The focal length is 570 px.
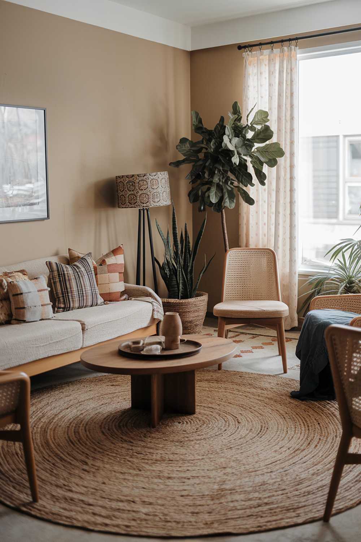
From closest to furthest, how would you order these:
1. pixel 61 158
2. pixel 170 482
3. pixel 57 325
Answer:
pixel 170 482, pixel 57 325, pixel 61 158

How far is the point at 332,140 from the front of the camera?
5250 millimetres

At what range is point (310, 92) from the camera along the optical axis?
17.5 feet

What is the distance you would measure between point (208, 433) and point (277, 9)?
3966 mm

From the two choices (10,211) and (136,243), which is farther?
(136,243)

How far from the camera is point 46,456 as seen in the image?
9.12 ft

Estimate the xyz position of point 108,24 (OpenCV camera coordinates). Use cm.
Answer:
(-62, -214, 496)

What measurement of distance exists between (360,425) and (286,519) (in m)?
0.47

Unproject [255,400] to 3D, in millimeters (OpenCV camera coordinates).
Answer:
(469, 808, 3572)

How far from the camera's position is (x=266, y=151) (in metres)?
5.08

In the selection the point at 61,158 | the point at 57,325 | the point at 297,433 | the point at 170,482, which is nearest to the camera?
the point at 170,482

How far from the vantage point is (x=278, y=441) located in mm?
2953

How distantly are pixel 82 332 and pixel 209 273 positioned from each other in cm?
250

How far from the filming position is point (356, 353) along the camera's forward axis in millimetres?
2139

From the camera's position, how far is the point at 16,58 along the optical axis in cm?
416

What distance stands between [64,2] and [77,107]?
2.64 ft

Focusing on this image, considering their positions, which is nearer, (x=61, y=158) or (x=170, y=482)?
(x=170, y=482)

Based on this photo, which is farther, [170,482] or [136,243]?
[136,243]

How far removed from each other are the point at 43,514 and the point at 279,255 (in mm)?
3669

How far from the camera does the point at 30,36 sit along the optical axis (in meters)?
4.27

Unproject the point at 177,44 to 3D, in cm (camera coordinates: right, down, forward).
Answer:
(-3, -228, 575)

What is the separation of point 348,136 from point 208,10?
1.74m

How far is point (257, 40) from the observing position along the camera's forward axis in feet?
17.9
